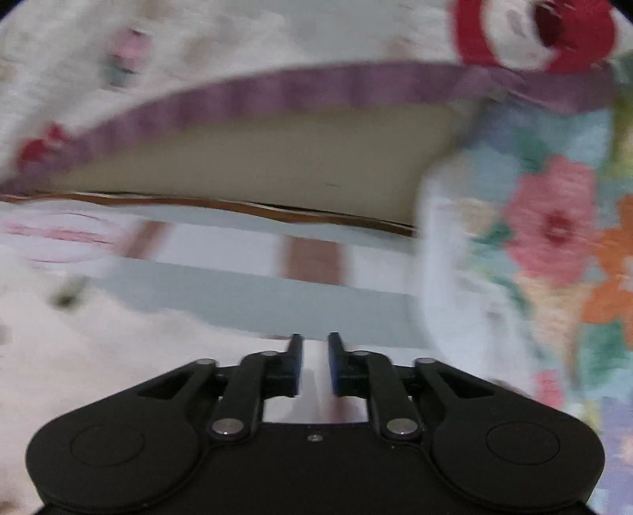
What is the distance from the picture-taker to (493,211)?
0.26 m

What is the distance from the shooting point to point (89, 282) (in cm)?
22.2

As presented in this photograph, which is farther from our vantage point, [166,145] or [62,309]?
[166,145]

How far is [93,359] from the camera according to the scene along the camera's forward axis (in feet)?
0.57

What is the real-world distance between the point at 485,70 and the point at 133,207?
0.41 m

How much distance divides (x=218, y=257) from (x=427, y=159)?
237 mm

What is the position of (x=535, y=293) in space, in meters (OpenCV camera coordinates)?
(0.253, 0.027, 0.258)

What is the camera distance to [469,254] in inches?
11.00

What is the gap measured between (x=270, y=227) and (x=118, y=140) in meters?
0.24

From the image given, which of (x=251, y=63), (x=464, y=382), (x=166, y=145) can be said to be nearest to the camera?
(x=464, y=382)

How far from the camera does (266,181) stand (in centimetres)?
32.1

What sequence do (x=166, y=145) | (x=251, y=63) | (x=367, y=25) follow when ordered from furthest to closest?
(x=166, y=145)
(x=251, y=63)
(x=367, y=25)

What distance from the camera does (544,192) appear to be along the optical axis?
0.23 meters

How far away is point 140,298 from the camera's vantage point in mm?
221

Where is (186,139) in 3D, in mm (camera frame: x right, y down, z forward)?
(-141, -147, 285)

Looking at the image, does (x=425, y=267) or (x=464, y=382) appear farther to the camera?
(x=425, y=267)

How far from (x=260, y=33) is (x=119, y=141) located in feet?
0.72

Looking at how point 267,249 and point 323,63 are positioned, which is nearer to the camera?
point 323,63

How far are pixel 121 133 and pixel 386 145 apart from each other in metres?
0.32

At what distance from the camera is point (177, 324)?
8.34 inches

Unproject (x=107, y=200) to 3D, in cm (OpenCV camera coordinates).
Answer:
(-28.1, -9.4, 32.1)

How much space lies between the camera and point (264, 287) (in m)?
0.25

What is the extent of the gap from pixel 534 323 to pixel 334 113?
29.4 cm
